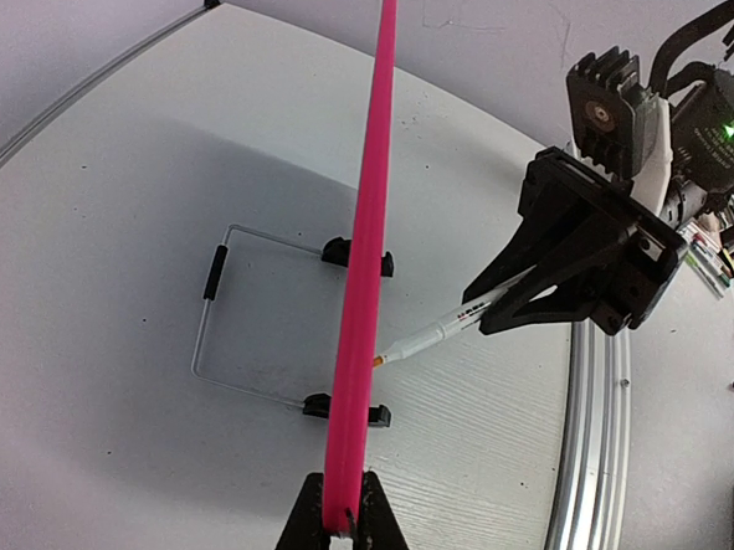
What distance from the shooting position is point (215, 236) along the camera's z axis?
0.40m

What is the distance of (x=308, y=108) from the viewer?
55.1 cm

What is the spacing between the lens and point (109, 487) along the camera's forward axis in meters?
0.26

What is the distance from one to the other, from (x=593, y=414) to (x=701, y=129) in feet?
1.15

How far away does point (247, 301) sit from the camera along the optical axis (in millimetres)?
380

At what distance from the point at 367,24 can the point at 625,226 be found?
2.181 feet

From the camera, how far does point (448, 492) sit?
342 millimetres

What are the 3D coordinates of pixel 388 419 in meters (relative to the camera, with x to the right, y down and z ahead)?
(0.019, 0.124, 0.351)

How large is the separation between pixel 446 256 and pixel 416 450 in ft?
0.73

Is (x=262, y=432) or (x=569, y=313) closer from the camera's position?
(x=569, y=313)

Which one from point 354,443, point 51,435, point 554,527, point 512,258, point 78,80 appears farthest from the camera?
point 78,80

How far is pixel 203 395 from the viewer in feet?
1.06

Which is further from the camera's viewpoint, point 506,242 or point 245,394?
point 506,242

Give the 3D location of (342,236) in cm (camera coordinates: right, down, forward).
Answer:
(-2.7, -4.1, 45.1)

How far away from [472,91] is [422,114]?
6.43 inches

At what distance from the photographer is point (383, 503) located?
78mm

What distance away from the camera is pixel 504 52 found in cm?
63.3

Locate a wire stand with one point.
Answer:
[215, 273]
